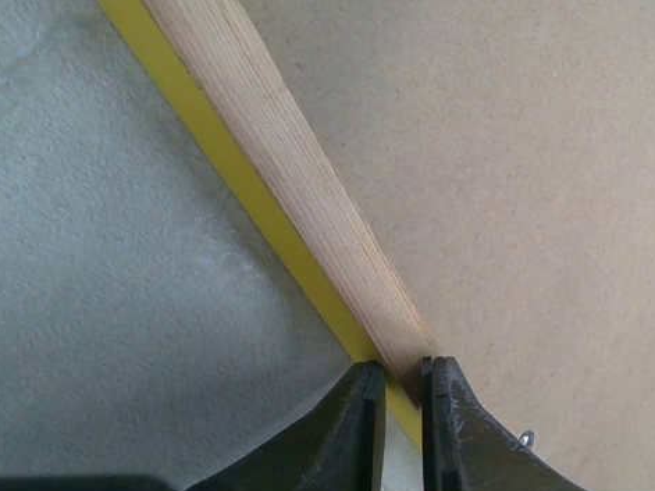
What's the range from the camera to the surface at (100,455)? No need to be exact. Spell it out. One hundred twenty-seven millimetres
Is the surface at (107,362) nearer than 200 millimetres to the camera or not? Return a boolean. True
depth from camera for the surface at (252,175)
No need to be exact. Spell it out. One hundred twenty-five millimetres
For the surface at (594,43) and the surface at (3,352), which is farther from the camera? The surface at (594,43)
